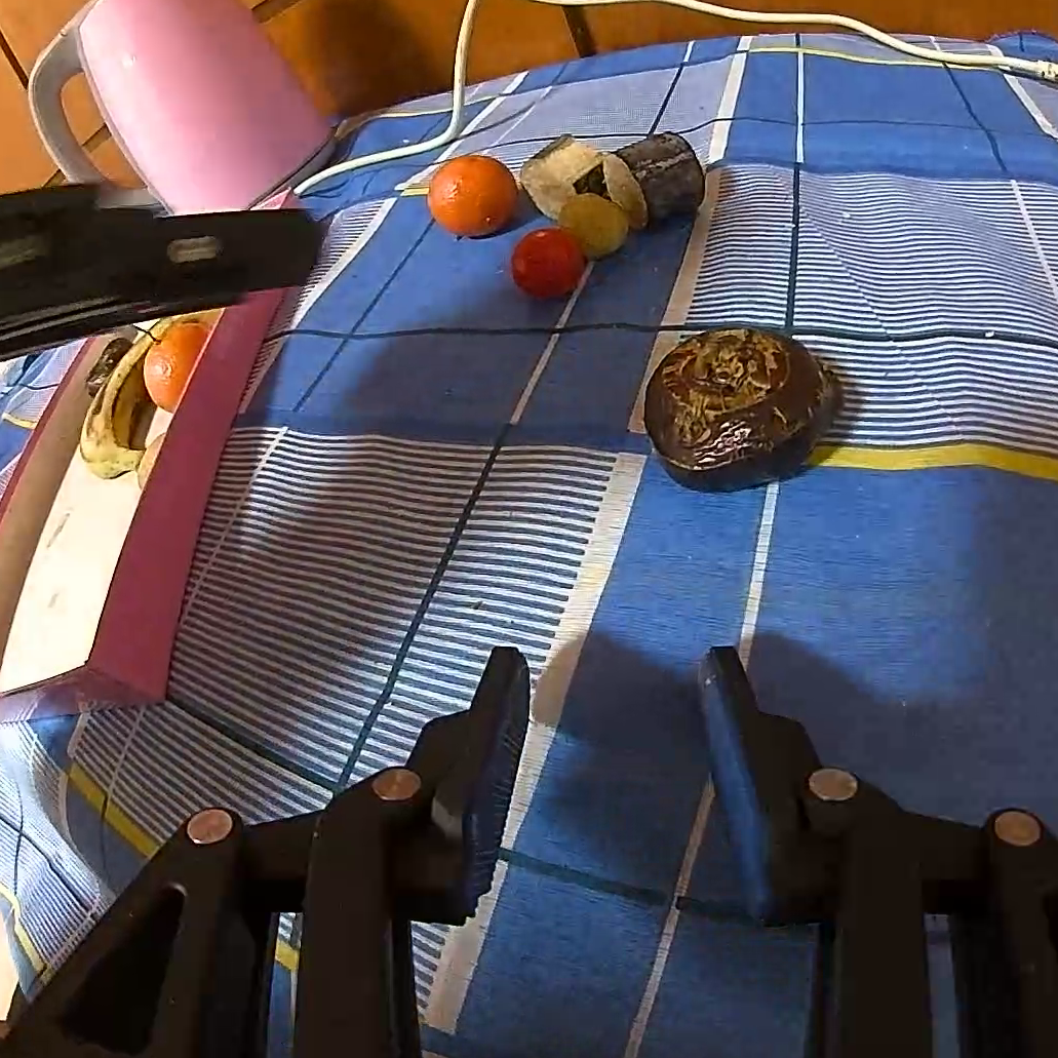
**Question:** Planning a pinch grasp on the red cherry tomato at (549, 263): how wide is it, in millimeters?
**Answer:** 26 millimeters

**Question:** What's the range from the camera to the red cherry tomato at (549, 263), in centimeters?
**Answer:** 20.6 centimeters

